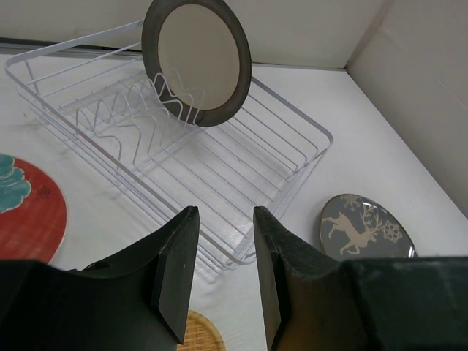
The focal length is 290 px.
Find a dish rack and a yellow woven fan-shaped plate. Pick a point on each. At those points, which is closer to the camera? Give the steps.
Dish rack: at (98, 102), depth ≈ 50.1 cm
Yellow woven fan-shaped plate: at (202, 336), depth ≈ 34.8 cm
Depths: 34.8 < 50.1
Answer: yellow woven fan-shaped plate
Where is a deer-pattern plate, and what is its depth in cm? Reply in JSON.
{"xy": [358, 229], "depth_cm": 54.2}
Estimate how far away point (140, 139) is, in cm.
49.4
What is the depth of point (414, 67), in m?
0.802
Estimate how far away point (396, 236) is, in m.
0.558
